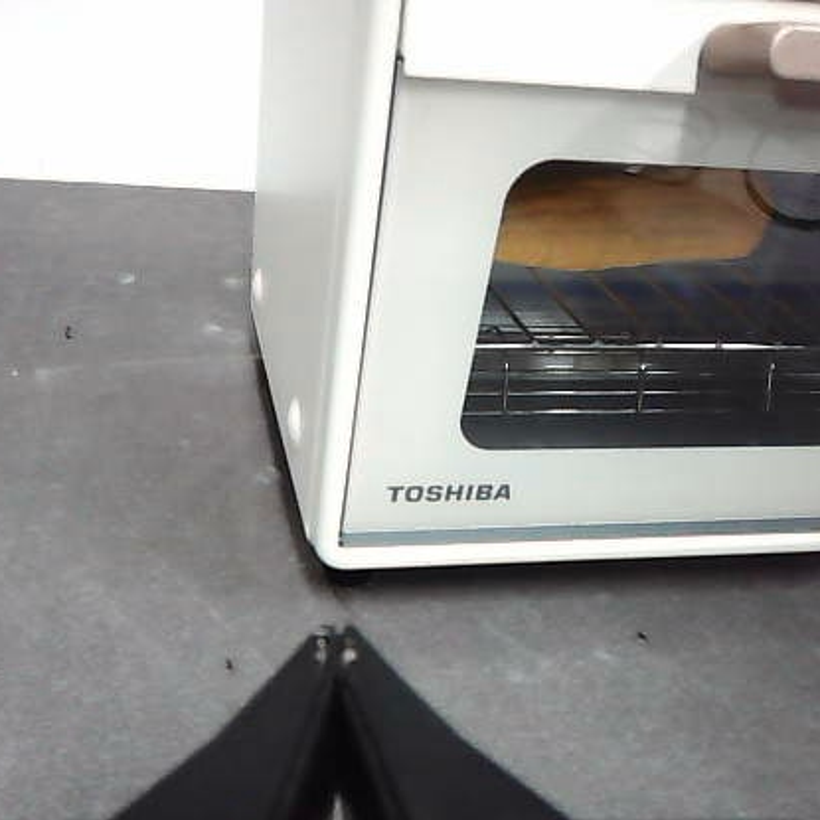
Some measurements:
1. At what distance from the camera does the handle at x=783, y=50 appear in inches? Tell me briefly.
Close to 7.7 inches.
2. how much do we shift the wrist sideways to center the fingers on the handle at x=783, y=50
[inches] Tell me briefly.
It comes to 3.8 inches right.
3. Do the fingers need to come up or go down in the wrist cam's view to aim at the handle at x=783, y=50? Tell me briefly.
That's a move up.
